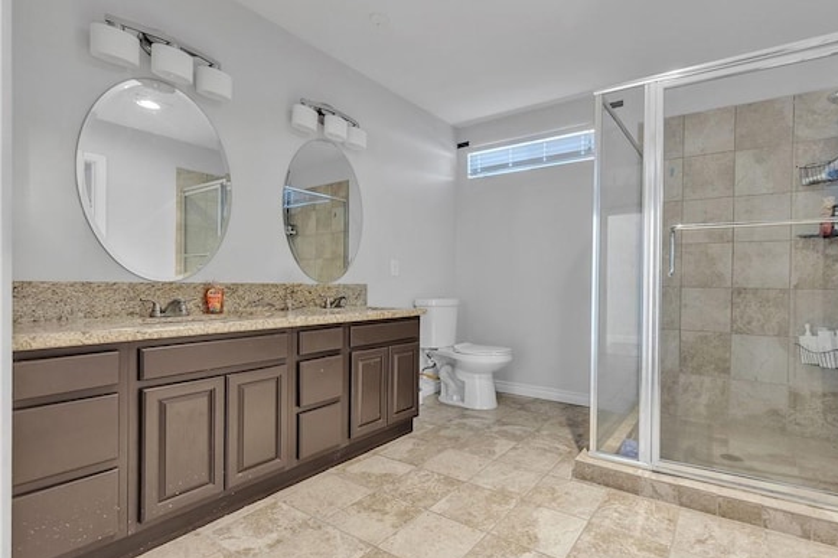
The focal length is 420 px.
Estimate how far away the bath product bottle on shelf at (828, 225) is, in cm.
243.5
